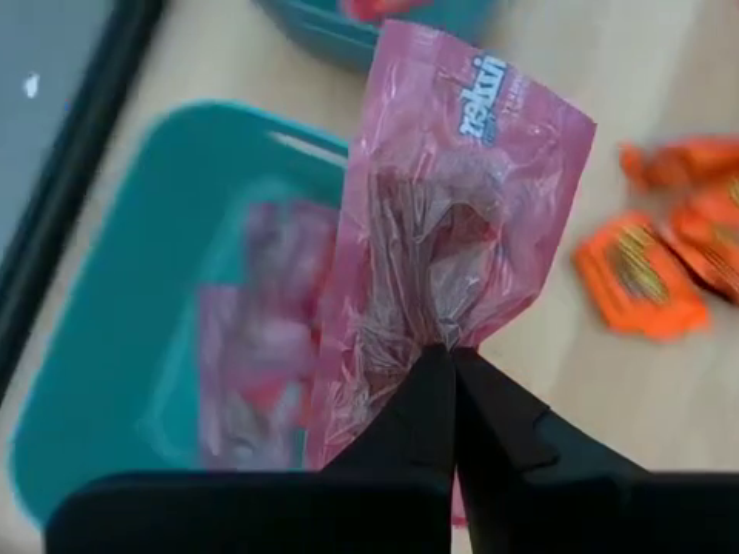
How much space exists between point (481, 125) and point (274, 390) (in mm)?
210

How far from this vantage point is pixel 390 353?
4.67 inches

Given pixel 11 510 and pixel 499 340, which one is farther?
pixel 11 510

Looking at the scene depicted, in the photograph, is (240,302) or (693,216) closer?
(693,216)

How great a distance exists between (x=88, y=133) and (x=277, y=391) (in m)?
0.190

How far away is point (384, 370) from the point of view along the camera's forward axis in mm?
120

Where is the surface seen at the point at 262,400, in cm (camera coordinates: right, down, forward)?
(-5.9, 6.9, 28.3)

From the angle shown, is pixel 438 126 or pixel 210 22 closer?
pixel 438 126

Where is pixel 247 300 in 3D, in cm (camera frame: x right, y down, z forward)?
(-6.9, 1.4, 29.1)

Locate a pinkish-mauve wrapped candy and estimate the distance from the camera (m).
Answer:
(448, 231), 0.112 m

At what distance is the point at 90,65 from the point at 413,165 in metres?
0.286

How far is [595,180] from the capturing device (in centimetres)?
27.6

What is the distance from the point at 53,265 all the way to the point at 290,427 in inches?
6.98

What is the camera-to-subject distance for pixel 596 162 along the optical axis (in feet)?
0.907

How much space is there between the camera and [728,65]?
10.60 inches

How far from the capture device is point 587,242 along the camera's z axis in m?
0.262

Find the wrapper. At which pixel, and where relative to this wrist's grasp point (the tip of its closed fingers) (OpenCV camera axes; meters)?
(439,337), offset (-0.004, -0.006, 0.006)

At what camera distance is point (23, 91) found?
0.329 m

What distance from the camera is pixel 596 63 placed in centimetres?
28.2
